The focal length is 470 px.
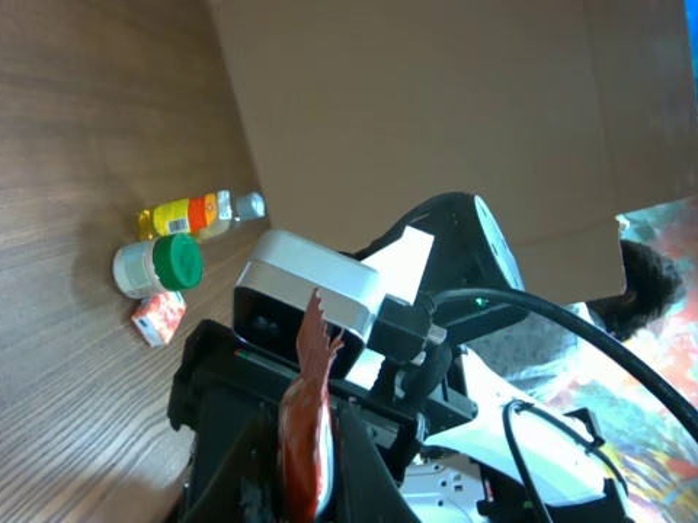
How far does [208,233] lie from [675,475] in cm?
290.6

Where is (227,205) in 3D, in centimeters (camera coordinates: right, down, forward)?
(-14.8, -6.8, 56.1)

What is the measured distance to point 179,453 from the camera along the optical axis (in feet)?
1.878

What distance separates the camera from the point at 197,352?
0.609 feet

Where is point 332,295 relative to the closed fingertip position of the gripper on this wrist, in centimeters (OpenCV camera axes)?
(0.5, -2.4, 4.0)

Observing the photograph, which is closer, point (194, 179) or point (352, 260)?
point (352, 260)

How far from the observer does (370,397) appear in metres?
0.191

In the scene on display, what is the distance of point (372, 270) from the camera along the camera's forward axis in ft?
0.462

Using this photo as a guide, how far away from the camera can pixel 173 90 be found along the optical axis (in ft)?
2.359

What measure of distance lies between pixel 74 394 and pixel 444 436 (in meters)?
0.350

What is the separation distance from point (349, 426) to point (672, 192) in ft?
3.319

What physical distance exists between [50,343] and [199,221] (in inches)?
8.52

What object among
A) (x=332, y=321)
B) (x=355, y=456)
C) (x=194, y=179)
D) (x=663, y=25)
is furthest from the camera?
(x=663, y=25)

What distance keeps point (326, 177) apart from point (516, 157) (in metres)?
0.362

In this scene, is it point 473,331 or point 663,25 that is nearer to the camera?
point 473,331

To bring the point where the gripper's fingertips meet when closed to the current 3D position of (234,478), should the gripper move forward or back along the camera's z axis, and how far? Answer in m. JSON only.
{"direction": "back", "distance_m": 0.029}

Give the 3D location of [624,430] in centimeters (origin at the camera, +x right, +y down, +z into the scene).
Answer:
(140.0, 86.6, 252.9)

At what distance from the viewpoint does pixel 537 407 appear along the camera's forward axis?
1.199 feet

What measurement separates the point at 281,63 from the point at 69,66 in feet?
1.587

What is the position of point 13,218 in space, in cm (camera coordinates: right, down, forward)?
(-30.7, -3.9, 40.2)

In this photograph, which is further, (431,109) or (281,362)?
(431,109)

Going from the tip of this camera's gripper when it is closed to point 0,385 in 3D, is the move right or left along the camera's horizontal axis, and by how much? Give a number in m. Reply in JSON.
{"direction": "left", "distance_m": 0.278}

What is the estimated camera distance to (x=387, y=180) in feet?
3.106

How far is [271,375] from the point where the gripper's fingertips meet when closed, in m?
0.083

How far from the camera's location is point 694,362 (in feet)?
7.660

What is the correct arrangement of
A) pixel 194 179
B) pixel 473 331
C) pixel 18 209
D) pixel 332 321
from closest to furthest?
1. pixel 332 321
2. pixel 473 331
3. pixel 18 209
4. pixel 194 179

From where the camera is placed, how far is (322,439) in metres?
0.076
